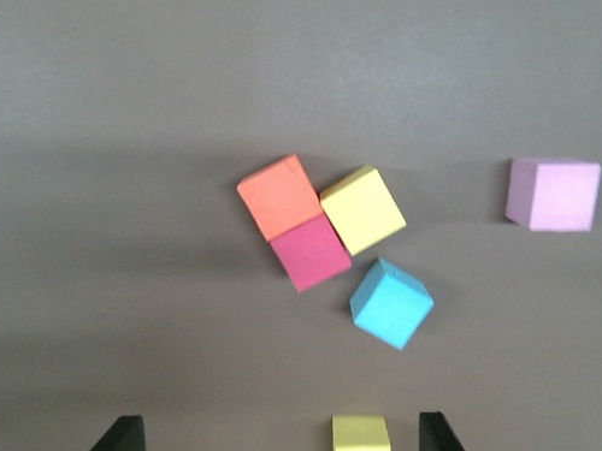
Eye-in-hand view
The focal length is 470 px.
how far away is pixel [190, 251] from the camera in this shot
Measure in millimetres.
517 millimetres or so.
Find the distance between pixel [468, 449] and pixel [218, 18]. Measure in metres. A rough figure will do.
I'd say 0.57 metres.
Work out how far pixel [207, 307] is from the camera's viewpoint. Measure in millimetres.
The depth is 531 millimetres.
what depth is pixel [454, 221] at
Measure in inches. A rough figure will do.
Roughly 20 inches.
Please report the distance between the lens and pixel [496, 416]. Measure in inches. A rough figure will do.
It's about 22 inches away.
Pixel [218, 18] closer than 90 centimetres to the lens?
Yes
